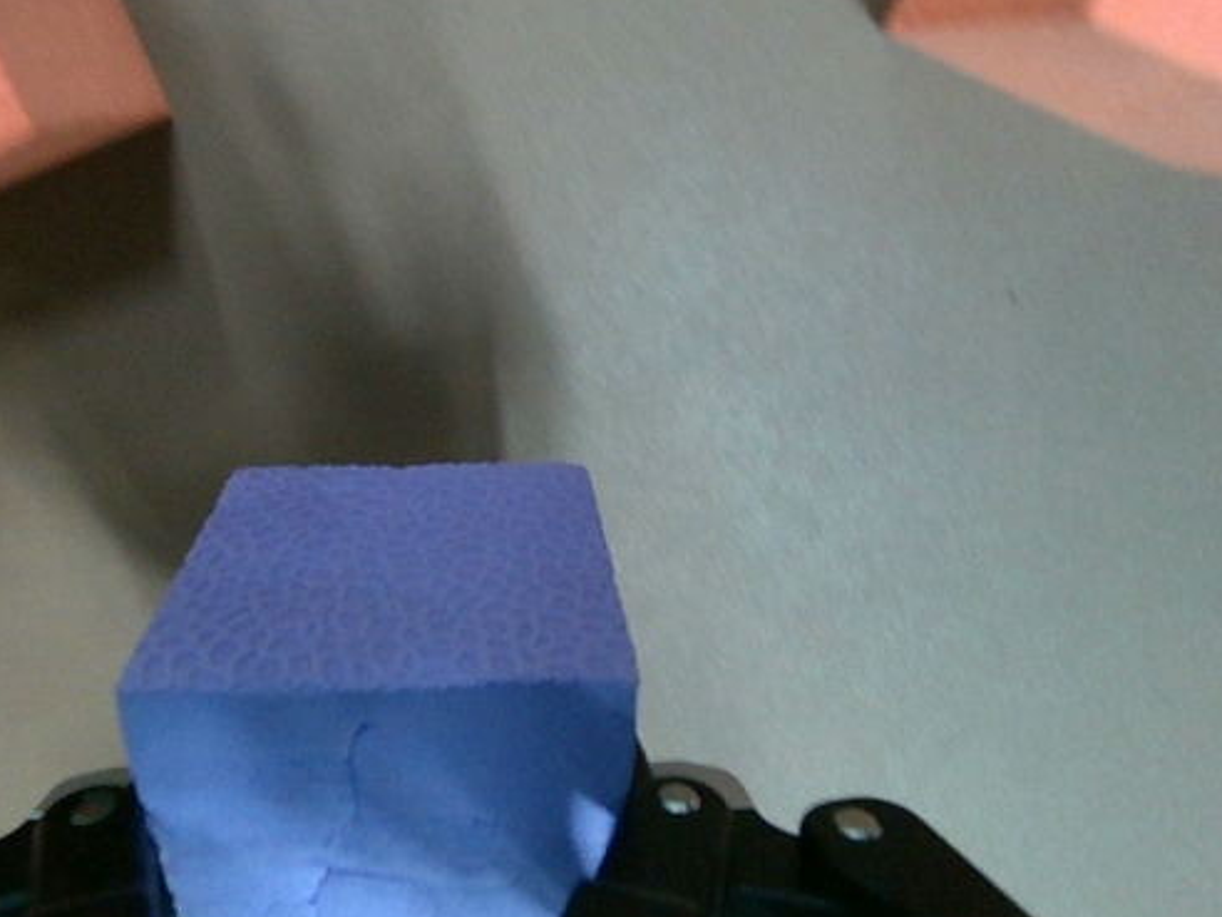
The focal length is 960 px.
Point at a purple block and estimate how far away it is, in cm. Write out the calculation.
Location: (381, 684)
Edge pixels: (120, 705), (634, 705)
Size in pixels = 634 - 120 = 514 px
Real size ≈ 5.4 cm
Depth = focal length * real size / size in pixels = 960 * 5.4 / 514 = 10.1 cm
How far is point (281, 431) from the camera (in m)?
0.186
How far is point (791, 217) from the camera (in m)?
0.179
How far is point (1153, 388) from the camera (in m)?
0.191
